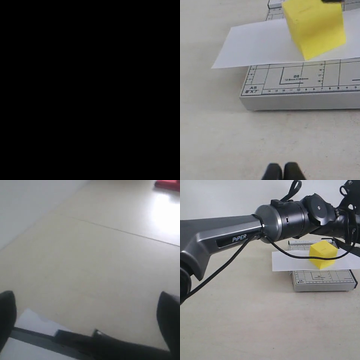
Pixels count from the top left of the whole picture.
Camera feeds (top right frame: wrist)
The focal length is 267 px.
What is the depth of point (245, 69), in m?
0.456
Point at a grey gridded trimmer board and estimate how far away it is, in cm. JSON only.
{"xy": [312, 91], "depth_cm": 33.5}
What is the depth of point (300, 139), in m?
0.342
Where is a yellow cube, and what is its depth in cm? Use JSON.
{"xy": [315, 24], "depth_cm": 33.5}
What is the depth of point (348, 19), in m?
0.398
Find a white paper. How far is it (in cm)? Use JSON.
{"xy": [258, 45], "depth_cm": 42.3}
